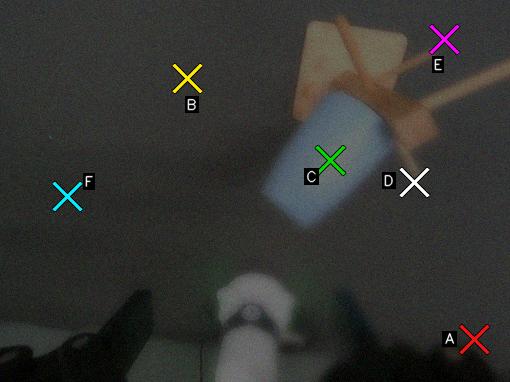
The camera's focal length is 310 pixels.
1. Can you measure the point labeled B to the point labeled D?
Approx. 46.6 cm
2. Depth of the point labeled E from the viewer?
Approx. 48.5 cm
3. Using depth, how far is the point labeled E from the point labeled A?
Approx. 70.1 cm
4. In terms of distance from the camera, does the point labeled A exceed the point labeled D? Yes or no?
Yes
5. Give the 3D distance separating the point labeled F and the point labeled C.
Approx. 64.3 cm
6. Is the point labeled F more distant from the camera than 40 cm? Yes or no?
Yes
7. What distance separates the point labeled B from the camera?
Approx. 54.7 cm
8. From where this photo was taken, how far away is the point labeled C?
Approx. 24.4 cm
